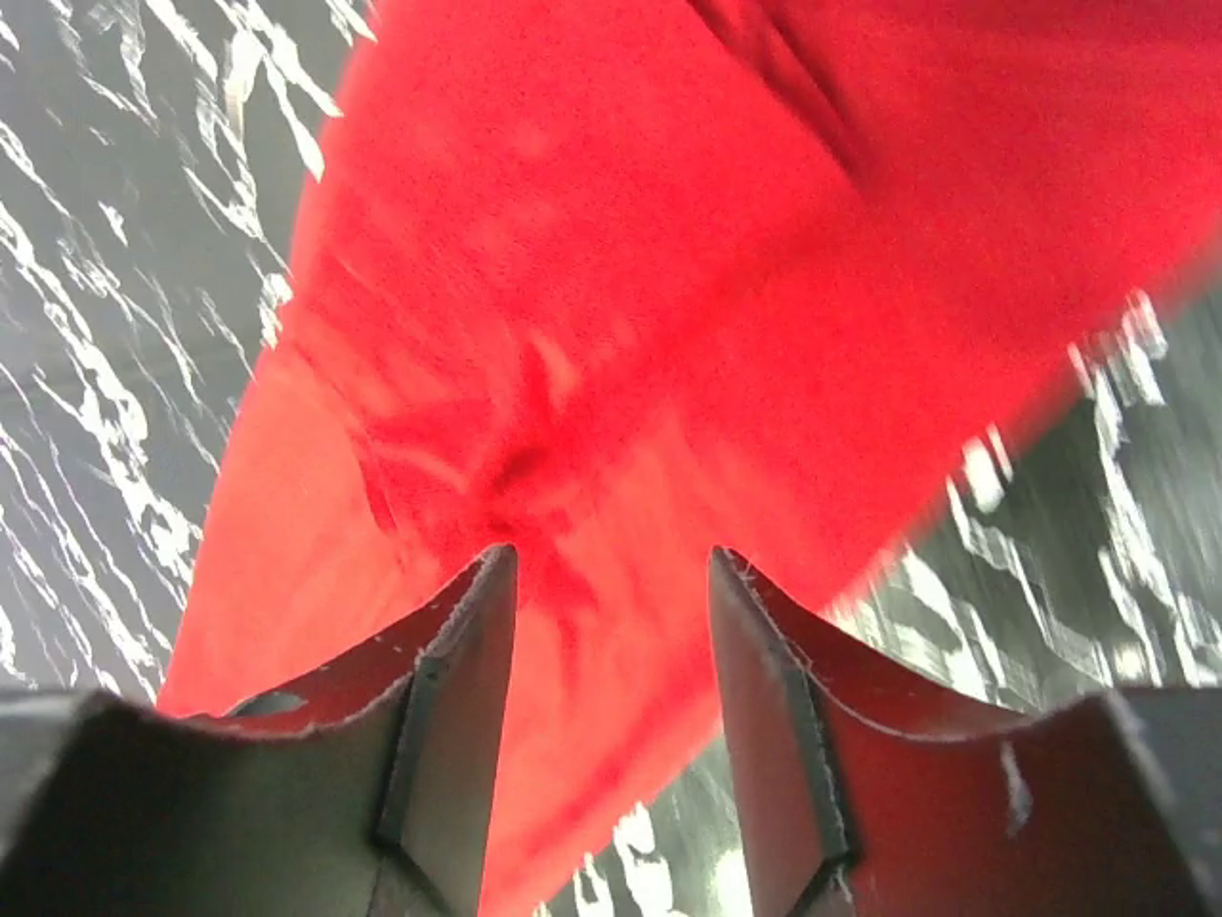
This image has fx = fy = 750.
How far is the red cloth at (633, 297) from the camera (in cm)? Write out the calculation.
Real span ≈ 23.3 cm
Edges: (379, 44), (883, 547)
Span in the image = sqrt((883 - 379)^2 + (547 - 44)^2) = 712 px
Distance = focal length * real span / span in the image = 750 * 23.3 / 712 = 24.5 cm
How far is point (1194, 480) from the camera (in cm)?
18.8
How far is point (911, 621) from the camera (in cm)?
23.4
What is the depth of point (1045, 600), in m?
0.213
